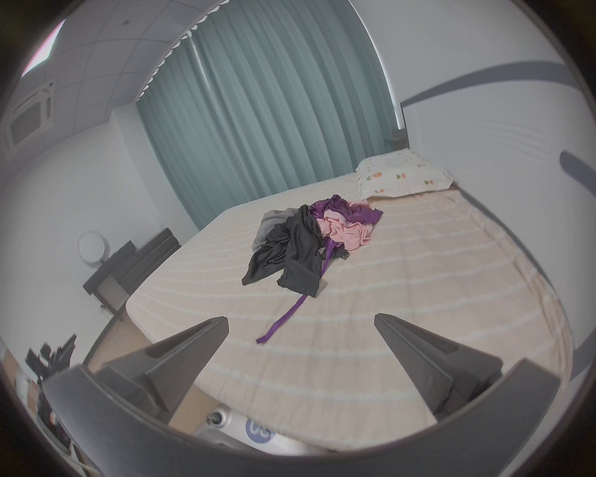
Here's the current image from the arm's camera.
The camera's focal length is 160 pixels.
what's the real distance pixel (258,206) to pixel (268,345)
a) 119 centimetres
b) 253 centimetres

a)

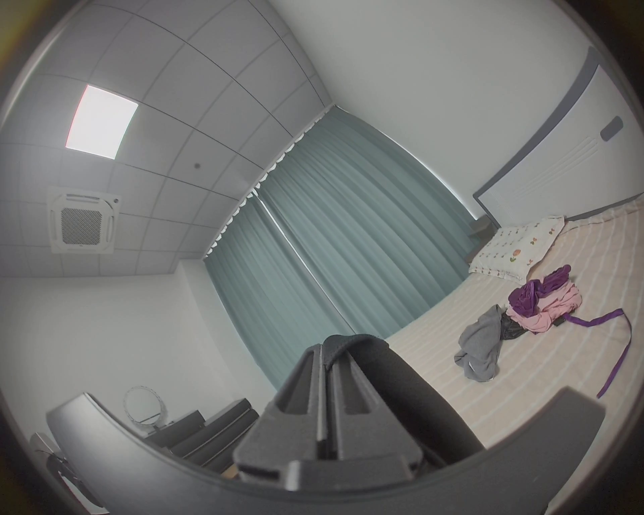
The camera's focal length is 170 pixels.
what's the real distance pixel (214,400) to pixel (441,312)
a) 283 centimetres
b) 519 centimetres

a)

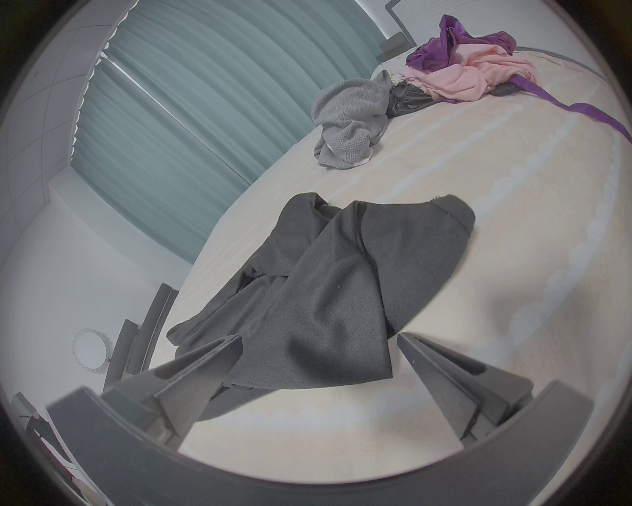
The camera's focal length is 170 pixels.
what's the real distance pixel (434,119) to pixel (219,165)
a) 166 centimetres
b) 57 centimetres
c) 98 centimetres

a)

